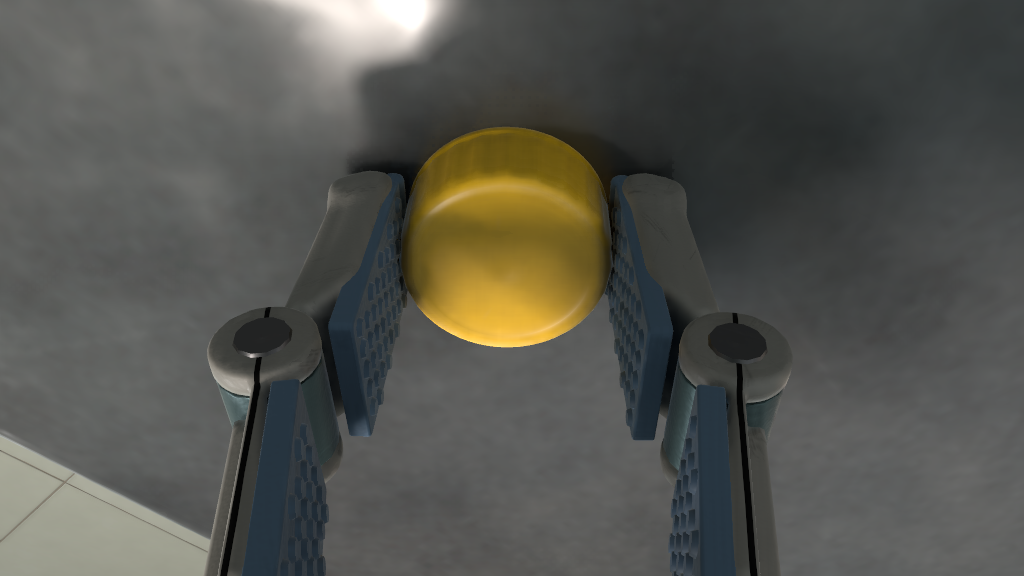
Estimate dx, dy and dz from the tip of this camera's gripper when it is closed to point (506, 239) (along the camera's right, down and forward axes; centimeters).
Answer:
(0.0, -0.5, -0.6)

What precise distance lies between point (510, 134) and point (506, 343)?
0.129ft

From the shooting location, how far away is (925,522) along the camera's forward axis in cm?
20.7

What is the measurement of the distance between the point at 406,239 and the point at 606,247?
3.5 cm

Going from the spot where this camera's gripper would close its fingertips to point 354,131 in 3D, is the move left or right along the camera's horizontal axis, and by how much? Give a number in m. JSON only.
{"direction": "left", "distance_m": 0.028}

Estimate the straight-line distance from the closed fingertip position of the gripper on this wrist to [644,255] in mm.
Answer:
28

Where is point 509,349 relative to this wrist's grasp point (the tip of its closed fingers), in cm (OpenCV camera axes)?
(0.1, 1.7, 3.3)

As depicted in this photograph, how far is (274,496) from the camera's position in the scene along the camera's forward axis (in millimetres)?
83

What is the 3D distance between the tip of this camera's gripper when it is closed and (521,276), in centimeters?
0.3

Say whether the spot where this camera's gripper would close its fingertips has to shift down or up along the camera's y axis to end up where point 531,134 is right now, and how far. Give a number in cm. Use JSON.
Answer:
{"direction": "up", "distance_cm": 2.4}

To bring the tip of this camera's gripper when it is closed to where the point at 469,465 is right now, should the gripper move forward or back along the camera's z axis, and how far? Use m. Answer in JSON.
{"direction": "forward", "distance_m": 0.059}

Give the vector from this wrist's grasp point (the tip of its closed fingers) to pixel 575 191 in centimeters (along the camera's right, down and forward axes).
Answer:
(1.2, -1.3, -0.9)

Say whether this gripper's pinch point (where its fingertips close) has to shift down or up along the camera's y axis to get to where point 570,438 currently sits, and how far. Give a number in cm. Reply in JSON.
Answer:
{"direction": "down", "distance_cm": 4.1}

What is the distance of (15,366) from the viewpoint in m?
0.176

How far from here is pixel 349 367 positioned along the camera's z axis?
0.364 feet

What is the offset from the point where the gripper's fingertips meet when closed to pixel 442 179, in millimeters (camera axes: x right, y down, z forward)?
(-11, -15, -8)

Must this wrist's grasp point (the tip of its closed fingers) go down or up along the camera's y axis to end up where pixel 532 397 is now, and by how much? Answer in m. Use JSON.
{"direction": "down", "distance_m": 0.029}

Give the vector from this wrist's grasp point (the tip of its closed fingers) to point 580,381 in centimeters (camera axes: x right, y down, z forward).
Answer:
(1.7, 2.5, 3.9)

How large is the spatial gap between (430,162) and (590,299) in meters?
0.039

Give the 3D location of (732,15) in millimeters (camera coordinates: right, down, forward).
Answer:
(36, -45, 123)
